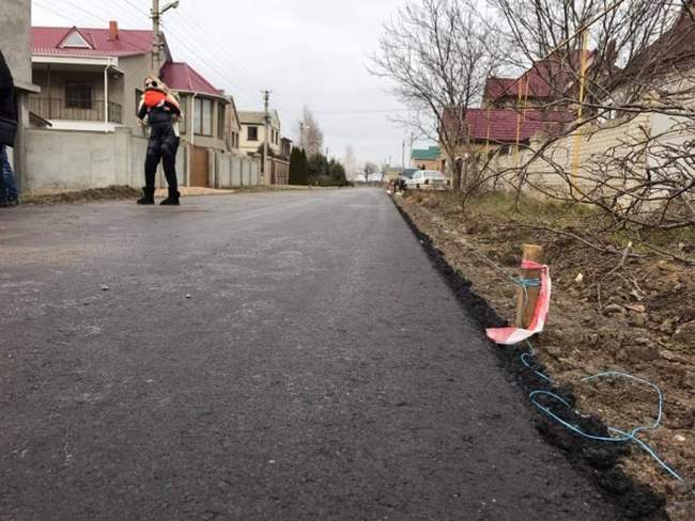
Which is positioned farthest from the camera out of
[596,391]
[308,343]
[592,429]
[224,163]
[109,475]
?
[224,163]

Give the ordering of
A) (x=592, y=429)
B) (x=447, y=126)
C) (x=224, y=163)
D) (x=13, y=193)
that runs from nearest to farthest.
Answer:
(x=592, y=429), (x=13, y=193), (x=447, y=126), (x=224, y=163)

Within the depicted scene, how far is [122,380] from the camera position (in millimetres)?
2752

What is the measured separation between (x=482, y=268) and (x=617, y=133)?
6873 mm

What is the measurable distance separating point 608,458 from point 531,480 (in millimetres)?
348

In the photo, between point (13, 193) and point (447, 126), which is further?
point (447, 126)

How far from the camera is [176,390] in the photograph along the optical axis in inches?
105

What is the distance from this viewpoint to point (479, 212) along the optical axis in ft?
41.0

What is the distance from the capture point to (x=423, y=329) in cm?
390

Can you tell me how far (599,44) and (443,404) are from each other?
12245 millimetres

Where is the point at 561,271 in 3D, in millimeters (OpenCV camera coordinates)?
(2131, 112, 5992)

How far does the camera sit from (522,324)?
12.2 feet

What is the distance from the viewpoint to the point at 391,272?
6047mm

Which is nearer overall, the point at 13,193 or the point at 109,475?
the point at 109,475

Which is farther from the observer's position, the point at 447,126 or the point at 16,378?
the point at 447,126

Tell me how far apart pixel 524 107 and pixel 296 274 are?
248 cm

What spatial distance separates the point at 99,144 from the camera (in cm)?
1855

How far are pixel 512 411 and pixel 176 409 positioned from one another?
4.68 ft

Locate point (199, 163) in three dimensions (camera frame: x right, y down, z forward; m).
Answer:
(-7.39, -4.83, 30.09)

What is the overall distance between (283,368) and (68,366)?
1031 mm

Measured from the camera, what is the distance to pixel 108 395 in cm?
258

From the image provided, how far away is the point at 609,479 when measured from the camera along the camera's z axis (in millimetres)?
2043

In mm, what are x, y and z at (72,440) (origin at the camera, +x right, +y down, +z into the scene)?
(-995, 651, 2178)
